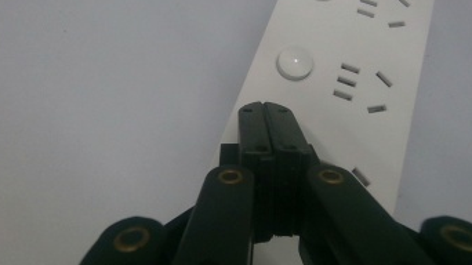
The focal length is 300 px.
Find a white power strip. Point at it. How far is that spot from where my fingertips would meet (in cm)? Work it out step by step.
Where the fingertips would meet: pixel (253, 131), depth ≈ 11.2 cm
White power strip: pixel (337, 64), depth ≈ 12.0 cm
Ahead = object depth - fingertip depth = 12.0 - 11.2 = 0.8 cm
Right of the fingertips ≈ 3.4 cm
Down from the fingertips ≈ -2.7 cm
Total distance = √(ahead² + right² + down²) = √(0.8² + 3.4² + (-2.7)²) = 4.4 cm
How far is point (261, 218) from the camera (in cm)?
7.2
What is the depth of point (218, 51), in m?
0.16
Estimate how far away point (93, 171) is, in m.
0.14
